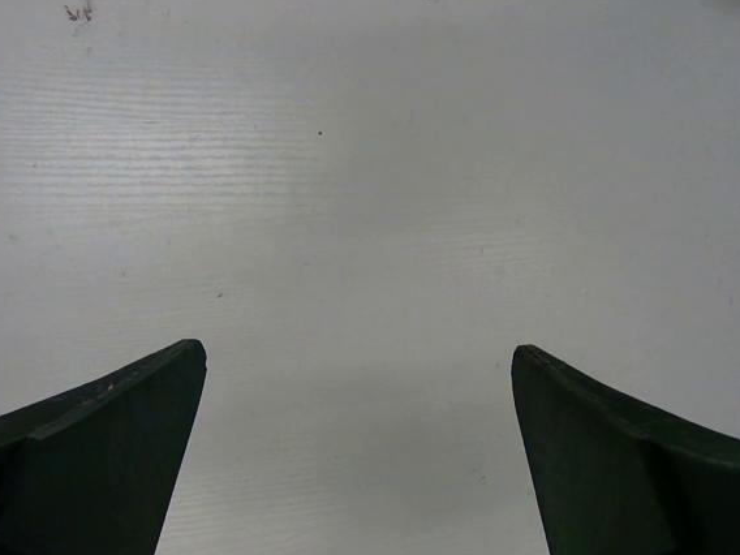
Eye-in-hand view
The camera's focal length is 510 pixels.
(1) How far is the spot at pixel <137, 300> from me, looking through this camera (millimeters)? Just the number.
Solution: 284
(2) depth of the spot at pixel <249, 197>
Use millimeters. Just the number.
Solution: 296
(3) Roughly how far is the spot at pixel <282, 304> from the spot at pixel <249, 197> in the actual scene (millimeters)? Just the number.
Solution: 64
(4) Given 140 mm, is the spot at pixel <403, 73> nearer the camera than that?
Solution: nope
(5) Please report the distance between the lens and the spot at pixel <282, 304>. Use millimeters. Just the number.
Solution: 299
